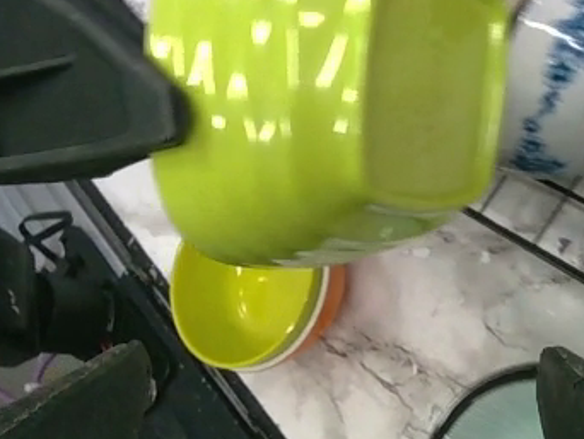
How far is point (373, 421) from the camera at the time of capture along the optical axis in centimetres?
39.9

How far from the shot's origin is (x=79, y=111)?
16.8cm

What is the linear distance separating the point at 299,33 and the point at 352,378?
12.07 inches

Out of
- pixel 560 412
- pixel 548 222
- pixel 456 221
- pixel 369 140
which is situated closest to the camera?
pixel 560 412

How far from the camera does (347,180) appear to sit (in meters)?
0.147

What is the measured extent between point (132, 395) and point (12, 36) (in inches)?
3.85

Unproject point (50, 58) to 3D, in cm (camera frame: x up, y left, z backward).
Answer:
(3.8, 5.7, -17.1)

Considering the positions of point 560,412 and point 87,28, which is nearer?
point 560,412

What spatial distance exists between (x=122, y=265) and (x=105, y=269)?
1.6 centimetres

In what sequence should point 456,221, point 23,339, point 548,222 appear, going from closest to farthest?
point 548,222, point 456,221, point 23,339

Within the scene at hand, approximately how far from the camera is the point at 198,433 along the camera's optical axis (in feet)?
1.598

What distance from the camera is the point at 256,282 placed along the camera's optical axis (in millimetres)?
456

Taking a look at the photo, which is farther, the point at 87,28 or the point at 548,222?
the point at 548,222

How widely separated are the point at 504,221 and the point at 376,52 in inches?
9.91

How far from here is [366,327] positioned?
0.417 metres

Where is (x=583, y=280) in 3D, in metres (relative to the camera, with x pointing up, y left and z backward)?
(-0.032, -0.152, -0.335)

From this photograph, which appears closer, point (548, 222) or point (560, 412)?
point (560, 412)

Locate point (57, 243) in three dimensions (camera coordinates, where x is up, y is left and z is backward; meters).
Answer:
(-0.023, 0.212, -0.635)

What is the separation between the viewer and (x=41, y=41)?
0.173 metres

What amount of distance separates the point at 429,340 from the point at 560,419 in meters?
0.268

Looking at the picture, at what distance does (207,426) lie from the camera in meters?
0.484

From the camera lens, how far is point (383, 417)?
395 millimetres

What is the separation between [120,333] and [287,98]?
0.446 metres
